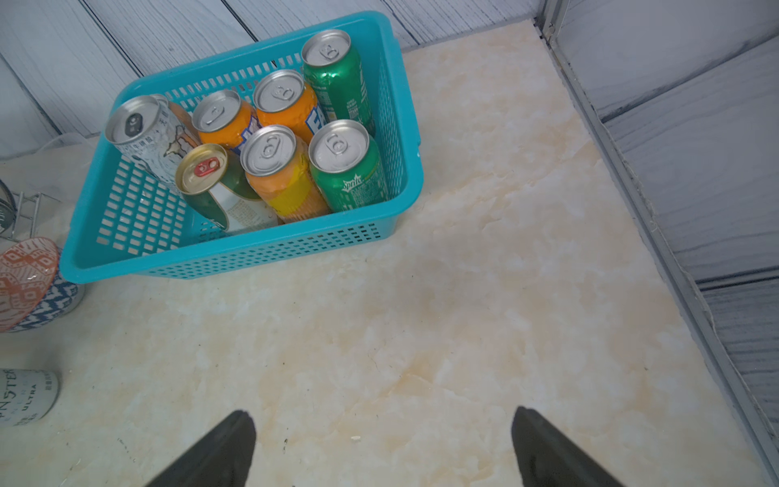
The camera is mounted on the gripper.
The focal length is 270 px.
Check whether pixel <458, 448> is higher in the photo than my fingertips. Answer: no
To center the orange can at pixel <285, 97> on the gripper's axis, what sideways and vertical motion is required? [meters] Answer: left 0.098 m / up 0.101 m
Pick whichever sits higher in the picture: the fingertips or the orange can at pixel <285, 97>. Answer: the orange can at pixel <285, 97>
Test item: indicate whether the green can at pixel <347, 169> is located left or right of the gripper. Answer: left
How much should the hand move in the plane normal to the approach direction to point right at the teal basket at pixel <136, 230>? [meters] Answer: left 0.285 m / down 0.023 m
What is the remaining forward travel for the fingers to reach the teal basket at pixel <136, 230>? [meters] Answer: 0.226 m
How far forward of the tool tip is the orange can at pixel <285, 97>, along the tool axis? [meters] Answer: 0.238 m
